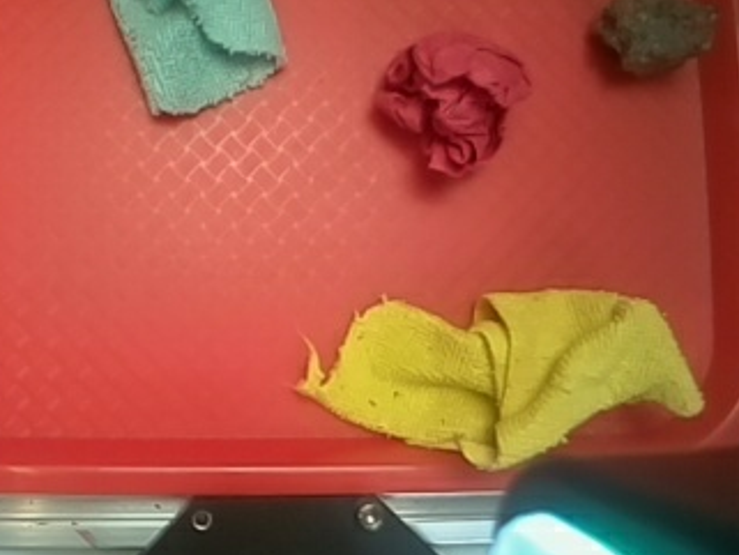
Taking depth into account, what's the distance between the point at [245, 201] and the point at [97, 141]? About 0.060 metres
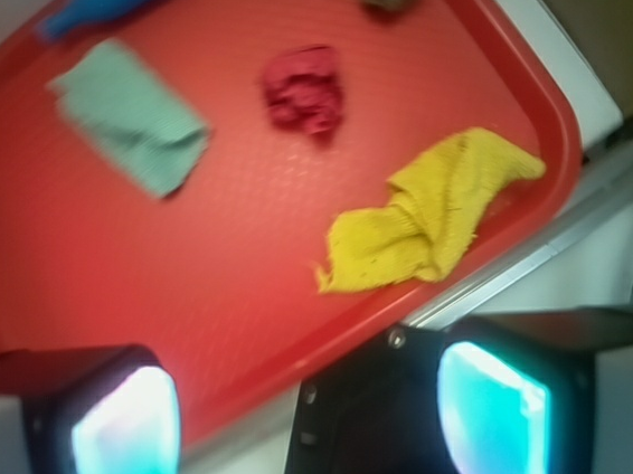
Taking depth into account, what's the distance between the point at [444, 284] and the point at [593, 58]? About 0.180 metres
